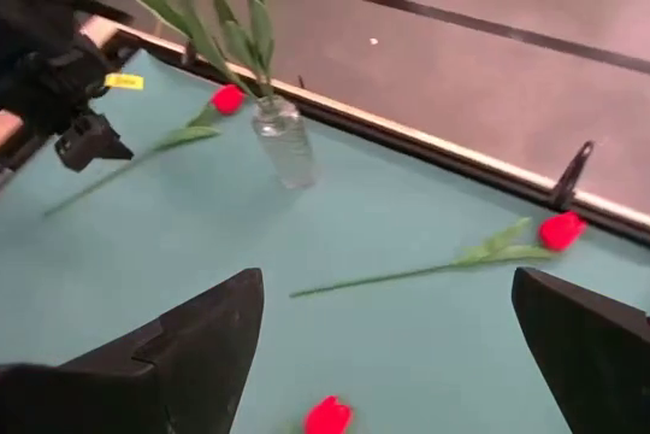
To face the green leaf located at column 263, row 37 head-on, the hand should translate 9.1 cm to the left and 8.1 cm up.
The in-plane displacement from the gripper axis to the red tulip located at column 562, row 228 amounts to 21.3 cm to the right and 10.7 cm down.
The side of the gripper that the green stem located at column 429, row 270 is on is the right.
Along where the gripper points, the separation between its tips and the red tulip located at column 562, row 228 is 30.4 cm.
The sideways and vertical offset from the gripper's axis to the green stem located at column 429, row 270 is 6.9 cm to the right and 16.2 cm down.
